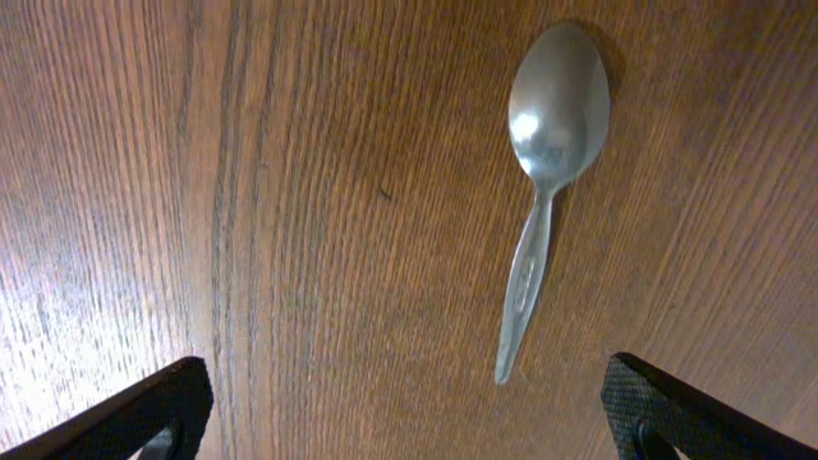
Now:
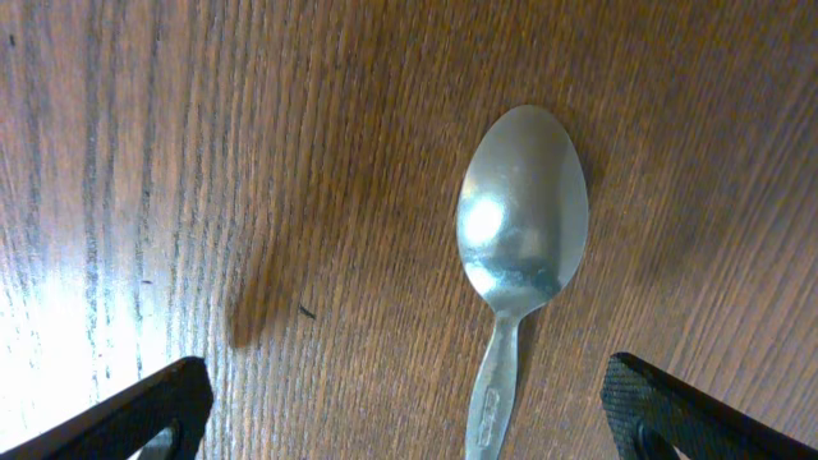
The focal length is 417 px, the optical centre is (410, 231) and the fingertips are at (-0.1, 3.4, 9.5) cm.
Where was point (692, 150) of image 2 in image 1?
[691, 64]
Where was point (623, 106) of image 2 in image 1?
[638, 25]
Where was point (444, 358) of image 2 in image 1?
[488, 238]
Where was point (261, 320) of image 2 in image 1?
[349, 200]
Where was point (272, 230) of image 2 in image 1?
[363, 123]
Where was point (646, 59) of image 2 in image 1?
out of view
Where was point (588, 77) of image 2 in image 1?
[612, 1]
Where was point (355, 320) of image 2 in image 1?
[421, 203]
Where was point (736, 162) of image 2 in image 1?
[728, 72]
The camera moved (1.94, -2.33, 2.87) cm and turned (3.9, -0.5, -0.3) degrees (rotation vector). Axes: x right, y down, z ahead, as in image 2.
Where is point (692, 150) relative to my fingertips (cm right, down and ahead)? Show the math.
Match in image 1: (691, 64)
Lens distortion: small
Corrected for the turn = (691, 64) rotated by (-3.9, 0.5, 0.3) degrees = (690, 97)
Parallax in y = 97 - 150 = -53 px
Pixels from centre = 97 - 231 = -134 px
Depth = (focal length * move down - pixels from centre * move ahead) / parallax = (417 * (-2.33) - (-134) * 2.87) / (-53) = (-971.61 - (-384.58)) / (-53) = -587.03 / (-53) = 11.1 cm
Right of the camera = (x - centre x) * depth / focal length = (692 - 410) * 11.1 / 417 = 7.5 cm
Down from the camera = (y - centre y) * depth / focal length = (150 - 231) * 11.1 / 417 = -2.2 cm
Offset = (right, down, depth) - fingertips = (7.5, -2.2, 11.1) - (-0.1, 3.4, 9.5) = (7.6, -5.6, 1.6) cm
Between the fingers? no
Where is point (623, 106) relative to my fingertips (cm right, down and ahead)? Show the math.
Match in image 1: (638, 25)
Lens distortion: small
Corrected for the turn = (638, 25) rotated by (-3.9, 0.5, 0.3) degrees = (637, 59)
Parallax in y = 59 - 106 = -47 px
Pixels from centre = 59 - 231 = -172 px
Depth = (focal length * move down - pixels from centre * move ahead) / parallax = (417 * (-2.33) - (-172) * 2.87) / (-47) = (-971.61 - (-493.64)) / (-47) = -477.97 / (-47) = 10.2 cm
Right of the camera = (x - centre x) * depth / focal length = (623 - 410) * 10.2 / 417 = 5.2 cm
Down from the camera = (y - centre y) * depth / focal length = (106 - 231) * 10.2 / 417 = -3.1 cm
Offset = (right, down, depth) - fingertips = (5.2, -3.1, 10.2) - (-0.1, 3.4, 9.5) = (5.3, -6.5, 0.7) cm
Between the fingers? no
